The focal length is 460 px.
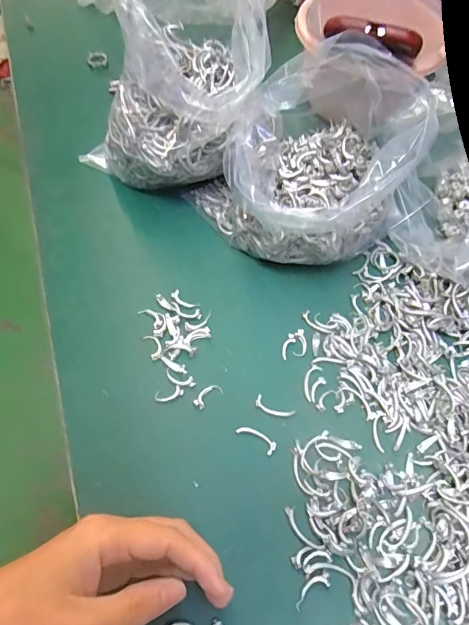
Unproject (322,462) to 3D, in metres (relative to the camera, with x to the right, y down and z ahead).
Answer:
(0.061, 0.104, 0.315)

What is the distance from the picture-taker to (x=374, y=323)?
371 mm

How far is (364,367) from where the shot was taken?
34.9 centimetres

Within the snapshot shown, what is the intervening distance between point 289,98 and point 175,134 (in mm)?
94

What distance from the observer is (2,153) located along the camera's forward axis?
135.3 cm

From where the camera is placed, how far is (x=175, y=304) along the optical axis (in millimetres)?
370

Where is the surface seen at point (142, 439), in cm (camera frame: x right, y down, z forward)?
(-6.4, 8.9, 32.1)

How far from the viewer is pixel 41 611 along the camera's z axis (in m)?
0.209

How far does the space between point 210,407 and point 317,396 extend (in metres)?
0.080

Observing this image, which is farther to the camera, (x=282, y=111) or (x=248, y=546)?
(x=282, y=111)

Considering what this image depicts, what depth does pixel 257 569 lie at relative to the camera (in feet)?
0.928

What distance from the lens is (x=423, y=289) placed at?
38.1 centimetres

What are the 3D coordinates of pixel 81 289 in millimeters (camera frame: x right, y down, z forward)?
(-124, -18, 369)

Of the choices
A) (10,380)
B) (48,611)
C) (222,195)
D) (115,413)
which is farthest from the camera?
(10,380)

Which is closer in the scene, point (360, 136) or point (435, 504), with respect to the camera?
point (435, 504)

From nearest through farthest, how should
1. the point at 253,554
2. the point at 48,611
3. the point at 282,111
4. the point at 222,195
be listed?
the point at 48,611 → the point at 253,554 → the point at 282,111 → the point at 222,195

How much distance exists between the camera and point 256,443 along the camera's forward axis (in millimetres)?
321

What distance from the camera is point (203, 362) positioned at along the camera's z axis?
0.349m

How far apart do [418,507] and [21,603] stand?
0.791ft

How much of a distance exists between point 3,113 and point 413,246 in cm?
147.4

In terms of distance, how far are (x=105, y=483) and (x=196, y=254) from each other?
0.196 meters

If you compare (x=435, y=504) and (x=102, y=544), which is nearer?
(x=102, y=544)

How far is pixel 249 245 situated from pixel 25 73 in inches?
14.01
